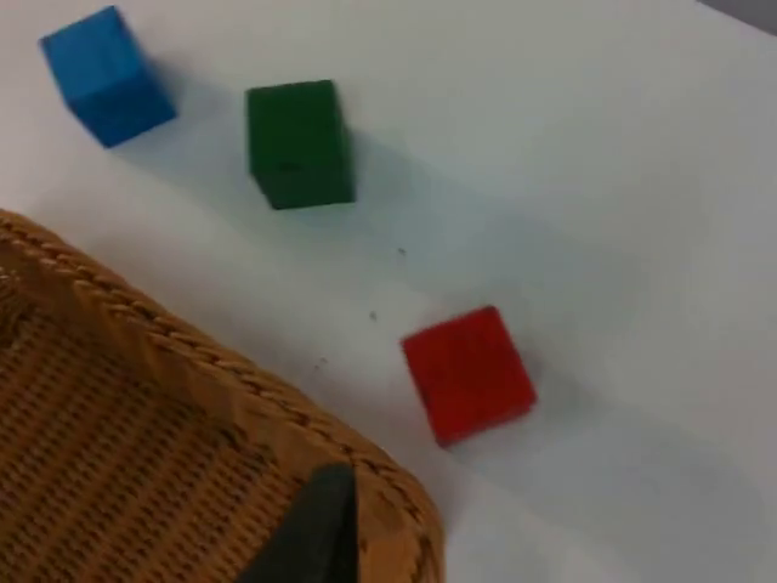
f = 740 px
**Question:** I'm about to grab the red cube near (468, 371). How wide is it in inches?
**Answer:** About 1.9 inches.

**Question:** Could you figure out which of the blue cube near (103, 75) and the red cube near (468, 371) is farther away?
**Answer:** The blue cube.

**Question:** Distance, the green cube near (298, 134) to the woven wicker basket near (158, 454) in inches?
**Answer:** About 7.0 inches.

